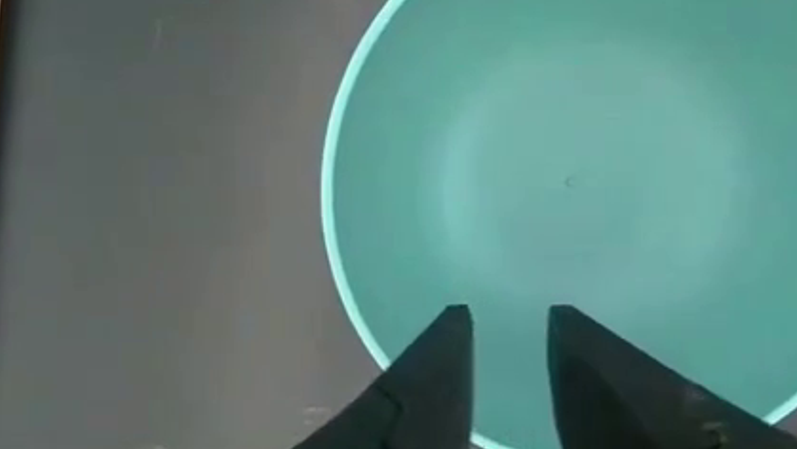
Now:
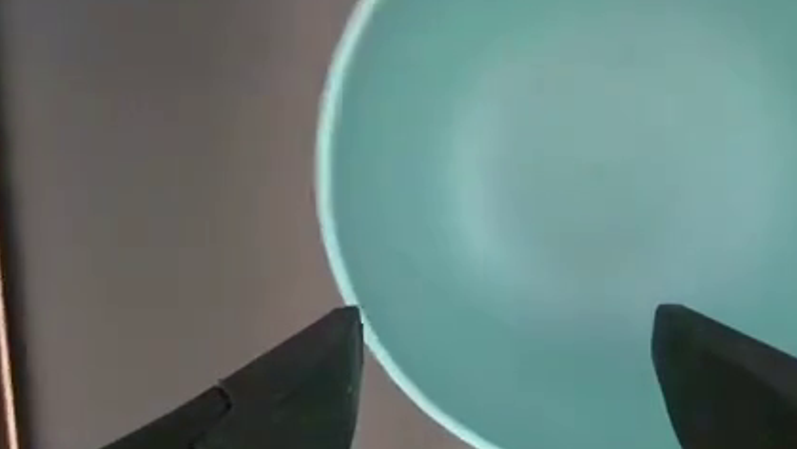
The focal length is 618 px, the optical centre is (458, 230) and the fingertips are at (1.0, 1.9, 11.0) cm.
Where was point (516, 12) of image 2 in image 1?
[525, 30]
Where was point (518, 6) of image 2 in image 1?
[528, 25]
